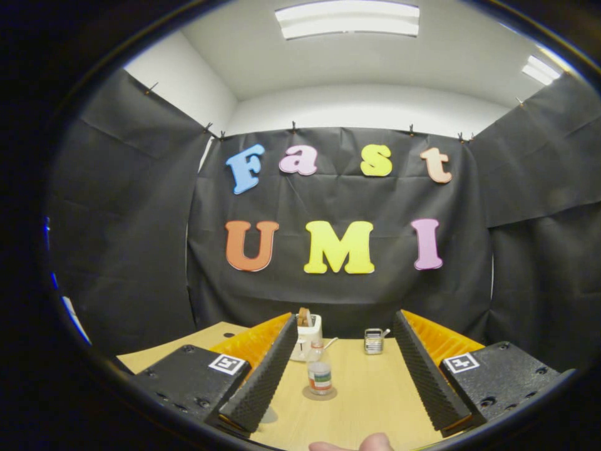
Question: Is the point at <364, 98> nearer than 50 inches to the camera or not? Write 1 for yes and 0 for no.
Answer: 0

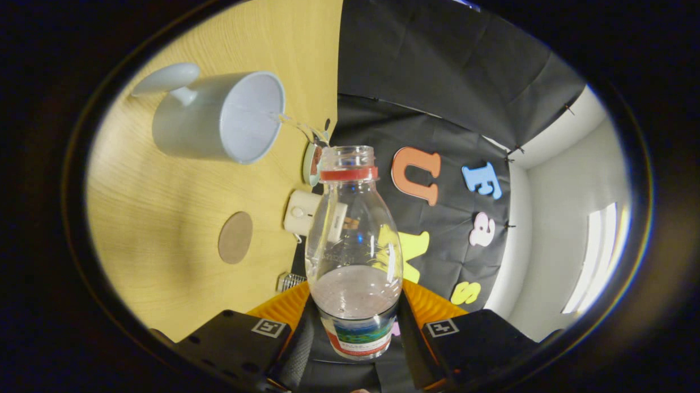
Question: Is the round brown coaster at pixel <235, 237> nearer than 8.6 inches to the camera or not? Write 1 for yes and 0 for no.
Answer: 0

